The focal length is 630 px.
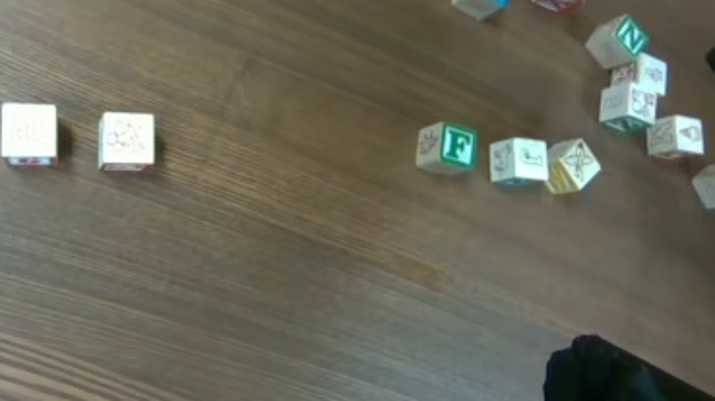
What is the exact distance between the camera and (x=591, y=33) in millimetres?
576

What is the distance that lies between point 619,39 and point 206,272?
15.37 inches

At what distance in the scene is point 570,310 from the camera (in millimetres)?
525

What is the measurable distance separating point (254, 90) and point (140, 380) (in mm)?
200

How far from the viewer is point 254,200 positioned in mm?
415

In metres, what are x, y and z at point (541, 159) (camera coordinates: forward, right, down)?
(0.491, 0.134, -0.031)

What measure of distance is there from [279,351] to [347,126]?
0.162 metres

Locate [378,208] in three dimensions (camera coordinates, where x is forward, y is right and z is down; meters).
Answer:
(0.457, 0.013, 0.005)

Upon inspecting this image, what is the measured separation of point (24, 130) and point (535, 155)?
355mm

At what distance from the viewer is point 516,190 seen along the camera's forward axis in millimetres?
516

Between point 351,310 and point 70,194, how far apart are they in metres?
0.200

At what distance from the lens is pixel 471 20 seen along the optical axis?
51.8 cm

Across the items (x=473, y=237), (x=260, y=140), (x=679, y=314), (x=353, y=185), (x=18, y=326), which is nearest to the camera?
(x=18, y=326)

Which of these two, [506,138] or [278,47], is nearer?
[278,47]

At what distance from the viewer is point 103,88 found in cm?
37.7

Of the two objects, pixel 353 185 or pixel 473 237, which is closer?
pixel 353 185

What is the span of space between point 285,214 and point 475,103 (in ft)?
0.606

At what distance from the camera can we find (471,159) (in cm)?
46.4

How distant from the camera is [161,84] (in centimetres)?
39.5

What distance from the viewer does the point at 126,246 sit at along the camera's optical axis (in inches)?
14.70

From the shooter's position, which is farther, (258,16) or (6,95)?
(258,16)

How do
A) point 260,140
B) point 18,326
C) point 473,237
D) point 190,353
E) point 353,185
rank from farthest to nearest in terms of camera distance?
1. point 473,237
2. point 353,185
3. point 260,140
4. point 190,353
5. point 18,326

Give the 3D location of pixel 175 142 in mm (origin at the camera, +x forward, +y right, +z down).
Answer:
(395, -118, -37)
